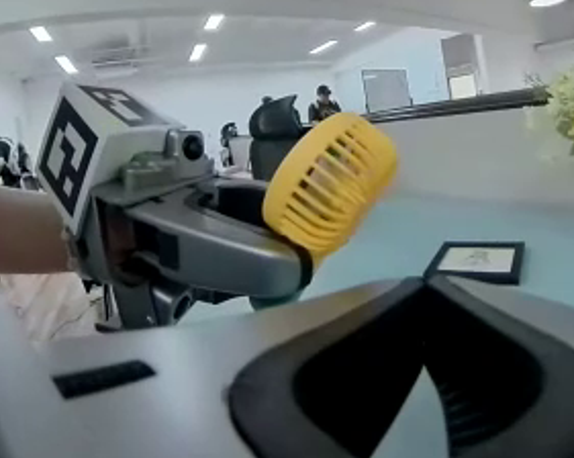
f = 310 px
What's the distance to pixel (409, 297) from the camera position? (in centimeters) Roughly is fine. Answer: 10
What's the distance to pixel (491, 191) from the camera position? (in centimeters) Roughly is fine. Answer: 66
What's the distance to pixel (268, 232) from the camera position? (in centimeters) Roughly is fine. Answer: 16
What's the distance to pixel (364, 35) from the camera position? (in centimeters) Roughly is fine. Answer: 454
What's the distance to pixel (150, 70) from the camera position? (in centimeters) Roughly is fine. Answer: 538
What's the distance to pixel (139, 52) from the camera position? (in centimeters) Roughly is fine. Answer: 519
